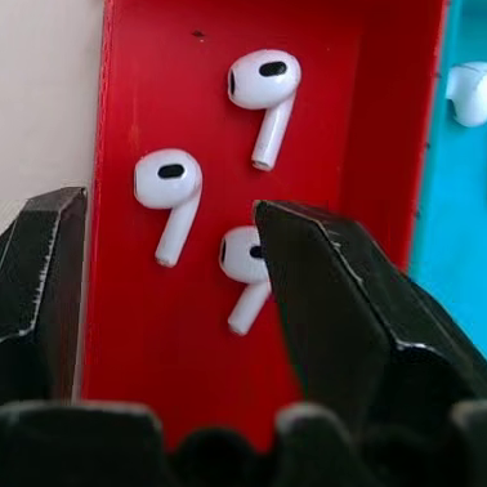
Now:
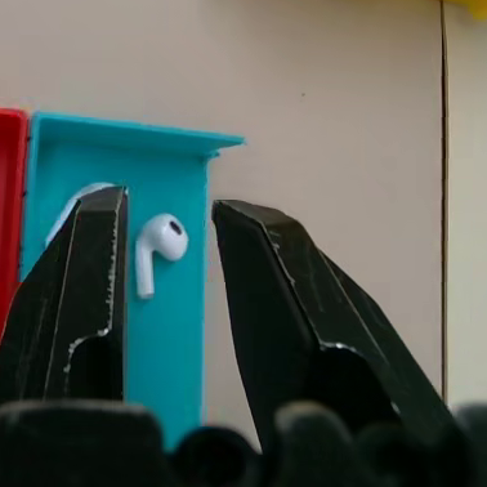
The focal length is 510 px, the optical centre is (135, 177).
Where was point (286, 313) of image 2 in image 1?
on the gripper
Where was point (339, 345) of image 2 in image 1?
on the gripper
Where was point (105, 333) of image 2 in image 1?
on the gripper
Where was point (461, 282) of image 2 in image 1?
out of view
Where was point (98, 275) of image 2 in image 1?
on the gripper
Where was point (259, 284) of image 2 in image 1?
on the gripper
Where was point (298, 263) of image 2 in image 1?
on the gripper
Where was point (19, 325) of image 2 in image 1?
on the gripper
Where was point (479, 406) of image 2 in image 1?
on the gripper
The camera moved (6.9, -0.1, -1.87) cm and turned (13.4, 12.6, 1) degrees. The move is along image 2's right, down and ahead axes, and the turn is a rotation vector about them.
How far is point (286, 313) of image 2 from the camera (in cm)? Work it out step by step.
Same point in image 1: it moves with the camera, so can't triangulate
Estimated depth ≈ 6.7 cm
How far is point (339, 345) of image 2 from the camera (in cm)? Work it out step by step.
Same point in image 1: it moves with the camera, so can't triangulate
Estimated depth ≈ 6.2 cm
